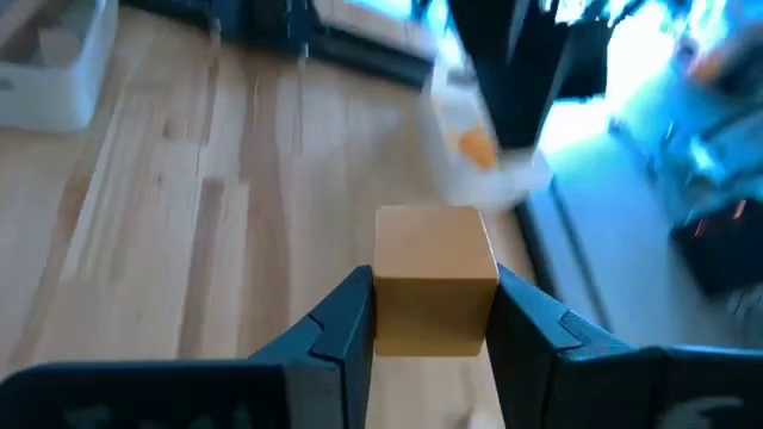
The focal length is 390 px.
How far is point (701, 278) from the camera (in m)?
2.286
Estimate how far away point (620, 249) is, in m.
2.153
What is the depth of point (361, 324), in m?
0.076
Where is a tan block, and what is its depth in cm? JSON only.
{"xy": [435, 269], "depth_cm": 9.2}
